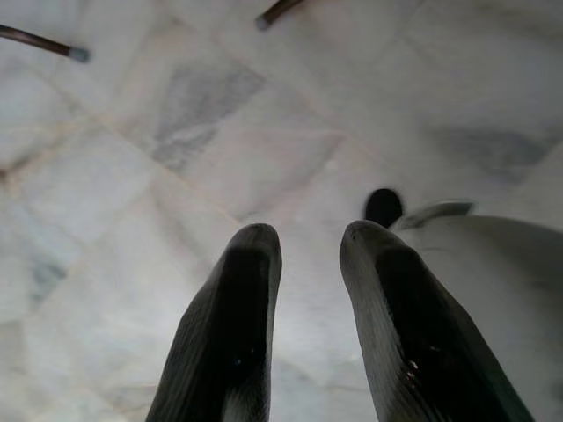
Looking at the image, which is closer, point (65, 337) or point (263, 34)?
point (263, 34)

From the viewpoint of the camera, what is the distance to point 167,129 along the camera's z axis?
730 mm

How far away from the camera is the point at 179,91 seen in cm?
72.9

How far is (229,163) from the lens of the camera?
2.299ft

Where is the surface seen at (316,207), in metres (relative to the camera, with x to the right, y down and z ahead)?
(0.056, -0.005, 0.672)

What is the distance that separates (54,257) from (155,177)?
30.9 centimetres

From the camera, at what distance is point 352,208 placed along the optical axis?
0.66 metres

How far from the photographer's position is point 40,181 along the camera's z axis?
2.653 ft

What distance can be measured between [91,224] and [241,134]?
38.4 centimetres

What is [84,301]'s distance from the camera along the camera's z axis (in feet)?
2.57

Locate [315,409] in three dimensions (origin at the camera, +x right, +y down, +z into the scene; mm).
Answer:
(56, 378, 683)

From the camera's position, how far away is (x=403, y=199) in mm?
653

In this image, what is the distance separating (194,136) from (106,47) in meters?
0.31

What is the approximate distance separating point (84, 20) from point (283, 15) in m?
0.47

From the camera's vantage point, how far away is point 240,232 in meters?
0.10

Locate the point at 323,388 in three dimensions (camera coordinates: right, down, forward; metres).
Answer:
(0.070, 0.336, 0.679)

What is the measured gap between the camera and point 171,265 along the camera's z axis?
0.73 metres

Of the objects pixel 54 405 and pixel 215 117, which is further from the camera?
pixel 54 405

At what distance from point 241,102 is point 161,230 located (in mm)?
301

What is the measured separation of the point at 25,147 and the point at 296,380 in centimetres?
77.9
